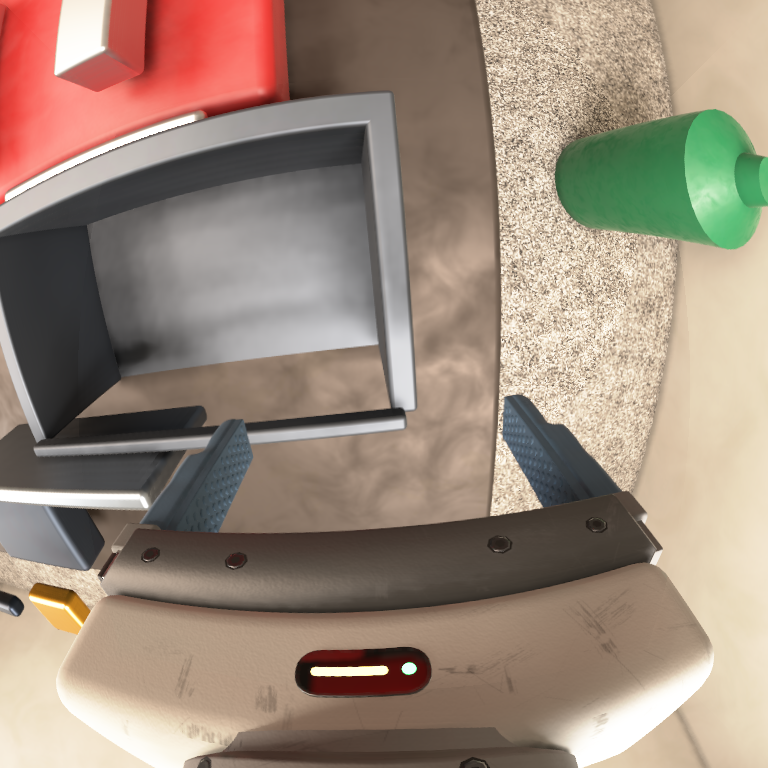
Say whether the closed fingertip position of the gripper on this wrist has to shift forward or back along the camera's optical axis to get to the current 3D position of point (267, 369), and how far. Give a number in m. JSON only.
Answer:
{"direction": "forward", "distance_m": 0.184}

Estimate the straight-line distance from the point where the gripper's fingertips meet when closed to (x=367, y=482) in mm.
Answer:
257

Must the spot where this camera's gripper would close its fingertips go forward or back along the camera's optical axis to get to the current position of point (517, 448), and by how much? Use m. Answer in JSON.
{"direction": "back", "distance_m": 0.020}

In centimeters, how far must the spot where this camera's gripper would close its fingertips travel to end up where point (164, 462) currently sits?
14.4

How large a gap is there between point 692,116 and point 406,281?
850 millimetres

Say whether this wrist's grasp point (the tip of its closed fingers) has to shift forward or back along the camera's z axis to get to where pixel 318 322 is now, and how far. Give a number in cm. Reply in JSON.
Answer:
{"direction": "forward", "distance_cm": 17.1}

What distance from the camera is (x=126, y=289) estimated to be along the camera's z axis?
0.303 m

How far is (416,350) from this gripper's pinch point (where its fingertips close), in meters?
0.197

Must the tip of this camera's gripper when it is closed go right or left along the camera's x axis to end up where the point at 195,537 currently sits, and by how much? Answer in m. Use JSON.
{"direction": "left", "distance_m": 0.036}

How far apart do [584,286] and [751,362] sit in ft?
2.165

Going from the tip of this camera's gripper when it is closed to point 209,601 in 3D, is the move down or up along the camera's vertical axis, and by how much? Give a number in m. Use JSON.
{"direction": "down", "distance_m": 0.020}

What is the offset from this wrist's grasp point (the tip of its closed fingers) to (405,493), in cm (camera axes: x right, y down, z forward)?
(2.8, 10.1, 25.2)

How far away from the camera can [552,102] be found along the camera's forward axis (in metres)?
0.942

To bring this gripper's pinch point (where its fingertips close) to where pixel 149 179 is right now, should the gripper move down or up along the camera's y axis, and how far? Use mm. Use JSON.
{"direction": "up", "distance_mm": 144}

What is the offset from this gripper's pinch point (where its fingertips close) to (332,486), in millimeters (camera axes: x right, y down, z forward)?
(-51, 90, 241)

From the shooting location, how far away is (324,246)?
0.308 m

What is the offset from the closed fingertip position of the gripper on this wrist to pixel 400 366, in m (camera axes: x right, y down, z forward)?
(0.013, -0.029, 0.053)

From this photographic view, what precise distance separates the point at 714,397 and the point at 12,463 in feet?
5.678

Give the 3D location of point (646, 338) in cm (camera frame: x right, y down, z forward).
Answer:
(103.8, -18.0, 129.4)

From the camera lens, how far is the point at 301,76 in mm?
246
